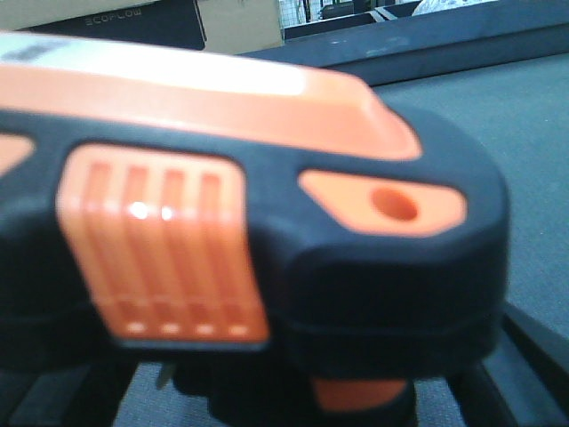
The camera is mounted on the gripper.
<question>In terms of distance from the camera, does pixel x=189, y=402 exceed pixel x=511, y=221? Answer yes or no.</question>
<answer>no</answer>
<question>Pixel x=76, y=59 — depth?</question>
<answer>0.067 meters</answer>
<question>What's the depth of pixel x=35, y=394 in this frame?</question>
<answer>0.073 meters</answer>
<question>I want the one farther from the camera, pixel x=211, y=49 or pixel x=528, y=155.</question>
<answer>pixel x=211, y=49</answer>
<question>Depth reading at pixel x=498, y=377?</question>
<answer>0.073 meters</answer>
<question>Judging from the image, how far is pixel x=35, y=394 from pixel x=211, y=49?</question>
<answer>0.617 meters</answer>
